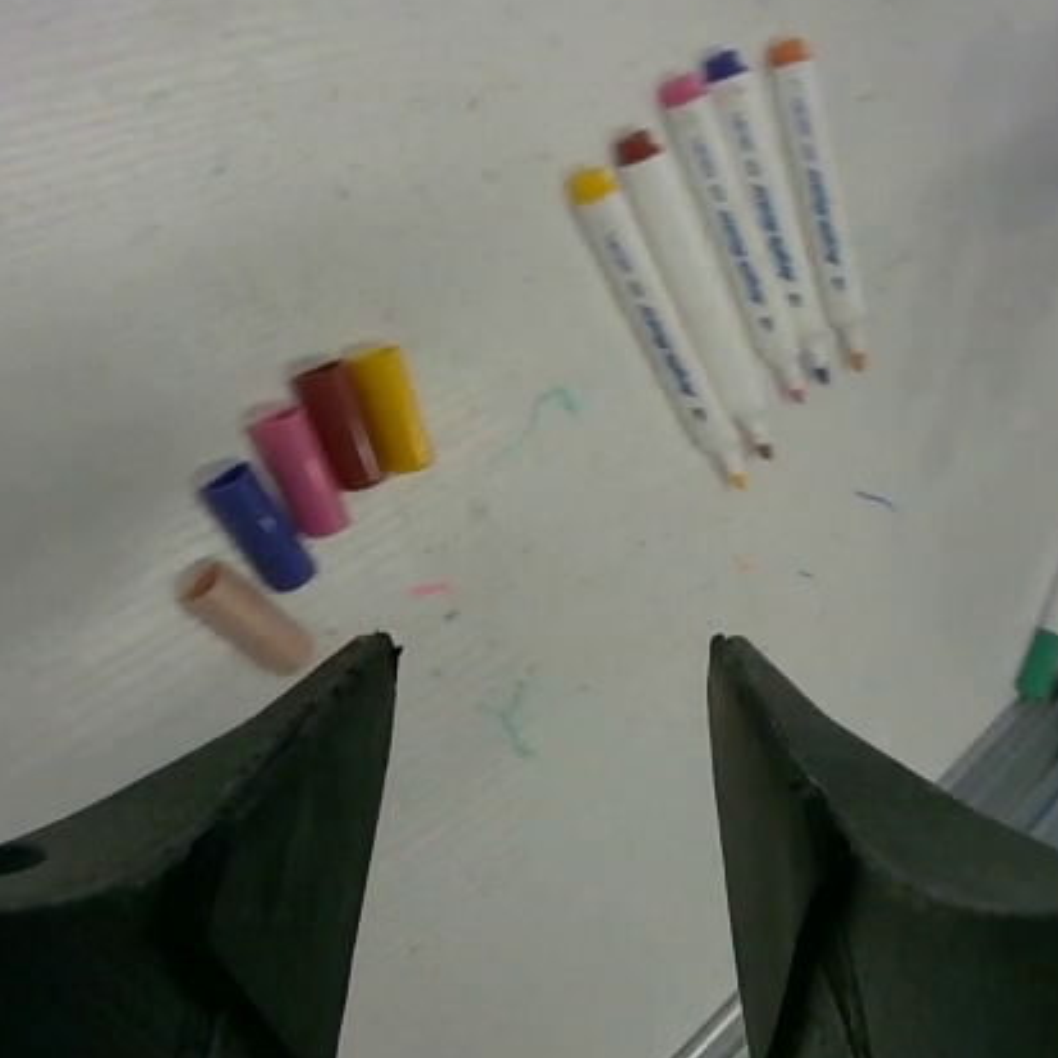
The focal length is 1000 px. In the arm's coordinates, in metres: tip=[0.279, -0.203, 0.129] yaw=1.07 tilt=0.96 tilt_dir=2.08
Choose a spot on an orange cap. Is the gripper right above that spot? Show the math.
Orange cap: pixel (790, 49)
Going straight down, the gripper lands at: (299, 555)
Error right in the picture ≈ 0.158 m
Error up in the picture ≈ 0.147 m
Picture right, in the arm's axes = (cos(yaw), sin(yaw)) = (cos(1.07), sin(1.07)) = (0.480, 0.877)
Picture up, in the arm's axes = (-sin(yaw), cos(yaw)) = (-0.877, 0.480)
Move = error right · picture right + error up · picture up = 0.158 · (0.480, 0.877) + 0.147 · (-0.877, 0.480) = (-0.053, 0.209) m
Target = tip + move = (0.279, -0.203) + (-0.053, 0.209) = (0.226, 0.006) m
Length of the move = √((-0.053)² + 0.209²) = 0.216 m
Lined up (within 0.02 m)? 0.216 ≥ 0.02, so no
